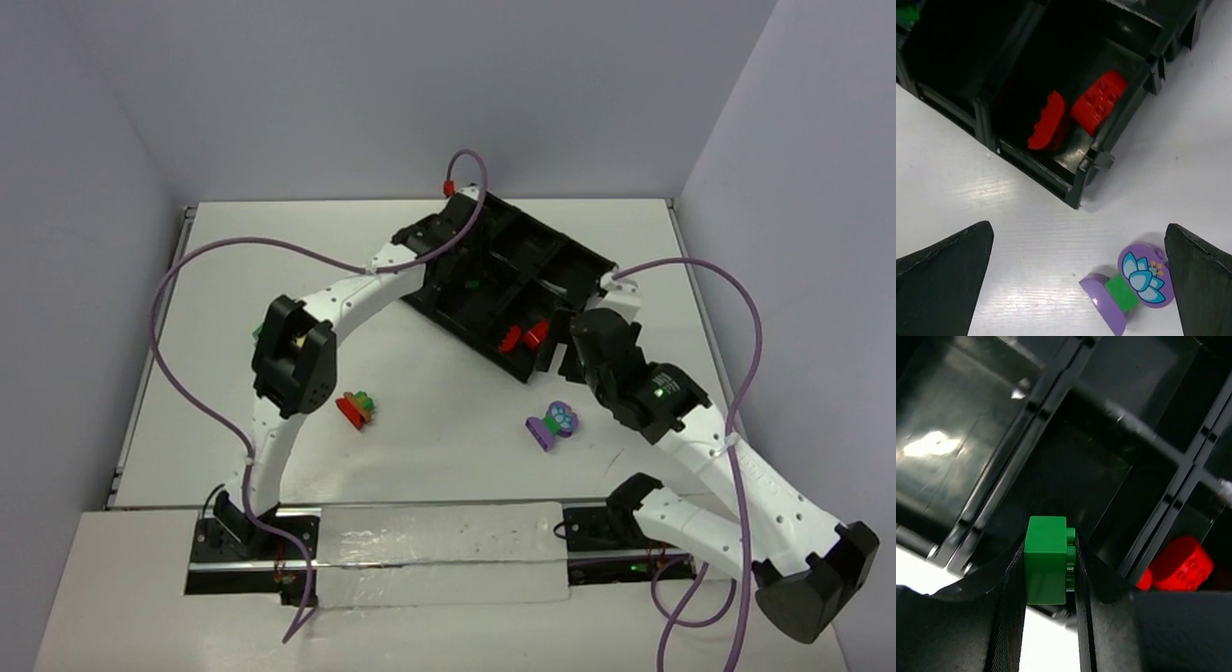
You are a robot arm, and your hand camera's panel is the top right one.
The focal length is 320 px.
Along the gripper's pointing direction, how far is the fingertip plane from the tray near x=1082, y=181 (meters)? 0.102 m
